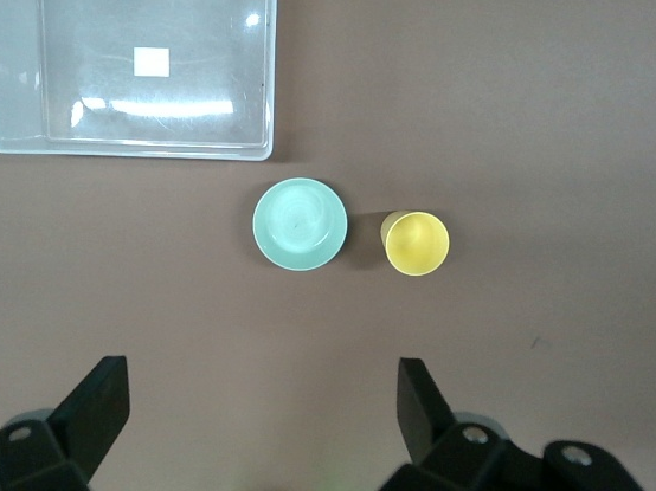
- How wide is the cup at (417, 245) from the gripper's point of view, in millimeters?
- 82 millimeters.
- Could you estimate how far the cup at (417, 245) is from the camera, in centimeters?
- 58.0 centimeters.
